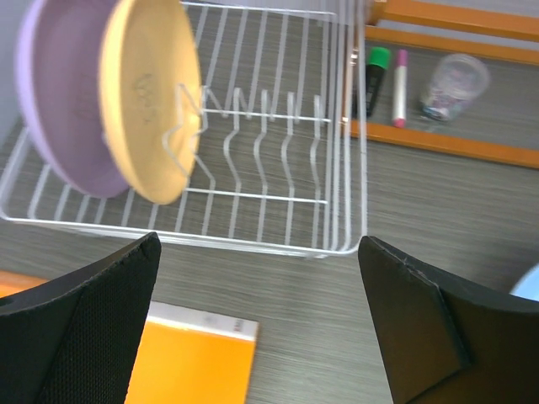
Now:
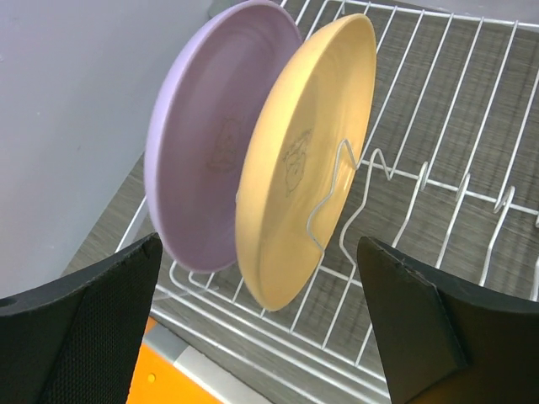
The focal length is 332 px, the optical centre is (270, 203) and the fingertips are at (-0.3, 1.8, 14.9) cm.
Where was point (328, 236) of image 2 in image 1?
[189, 162]
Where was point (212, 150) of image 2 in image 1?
[76, 100]
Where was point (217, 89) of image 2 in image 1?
[68, 49]
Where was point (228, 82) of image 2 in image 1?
[76, 45]
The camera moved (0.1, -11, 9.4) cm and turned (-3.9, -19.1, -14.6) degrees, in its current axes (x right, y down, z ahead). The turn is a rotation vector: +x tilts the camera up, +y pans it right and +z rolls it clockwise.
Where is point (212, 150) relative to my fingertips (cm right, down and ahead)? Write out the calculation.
Same point in image 1: (76, 100)
Lens distortion: small
Without the rotation = (76, 100) rotated by (3.9, 19.1, 14.6) degrees = (231, 59)
Disparity in y = 59 - 150 = -91 px
Pixels from centre = 59 - 203 = -144 px
Depth = (focal length * move down - pixels from centre * move ahead) / disparity = (332 * (-11) - (-144) * 9.4) / (-91) = (-3652 - (-1353.6)) / (-91) = -2298.4 / (-91) = 25.3 cm
Right of the camera = (x - centre x) * depth / focal length = (212 - 270) * 25.3 / 332 = -4.4 cm
Down from the camera = (y - centre y) * depth / focal length = (150 - 203) * 25.3 / 332 = -4.0 cm
Offset = (right, down, depth) - fingertips = (-4.4, -4.0, 25.3) - (-0.3, 1.8, 14.9) = (-4.1, -5.8, 10.4) cm
Between the fingers? no
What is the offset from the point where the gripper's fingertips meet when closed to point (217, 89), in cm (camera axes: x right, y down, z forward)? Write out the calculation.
Same point in image 1: (68, 49)
Lens distortion: small
Without the rotation = (68, 49) rotated by (3.9, 19.1, 14.6) degrees = (235, 10)
Disparity in y = 10 - 89 = -79 px
Pixels from centre = 10 - 203 = -193 px
Depth = (focal length * move down - pixels from centre * move ahead) / disparity = (332 * (-11) - (-193) * 9.4) / (-79) = (-3652 - (-1814.2)) / (-79) = -1837.8 / (-79) = 23.3 cm
Right of the camera = (x - centre x) * depth / focal length = (217 - 270) * 23.3 / 332 = -3.7 cm
Down from the camera = (y - centre y) * depth / focal length = (89 - 203) * 23.3 / 332 = -8.0 cm
Offset = (right, down, depth) - fingertips = (-3.7, -8.0, 23.3) - (-0.3, 1.8, 14.9) = (-3.4, -9.8, 8.4) cm
Between the fingers? no
